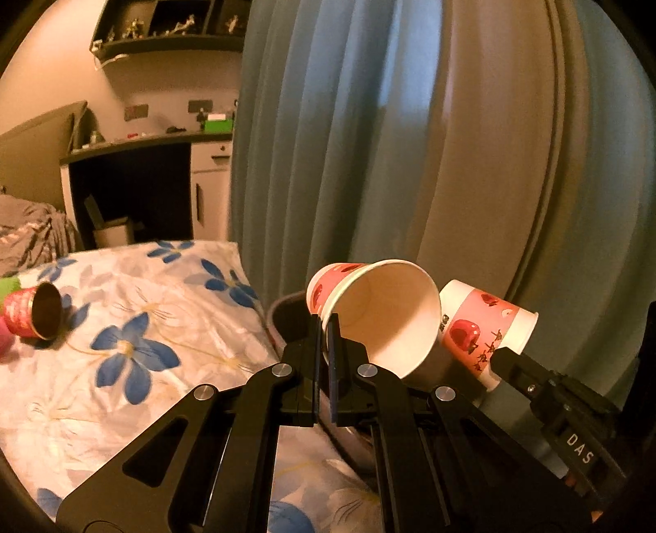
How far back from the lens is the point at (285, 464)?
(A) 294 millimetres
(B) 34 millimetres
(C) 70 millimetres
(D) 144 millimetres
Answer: D
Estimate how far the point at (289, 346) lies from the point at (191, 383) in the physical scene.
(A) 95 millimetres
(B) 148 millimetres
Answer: B
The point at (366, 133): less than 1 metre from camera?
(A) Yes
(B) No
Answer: A
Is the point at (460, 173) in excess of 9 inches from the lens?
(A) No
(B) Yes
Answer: B
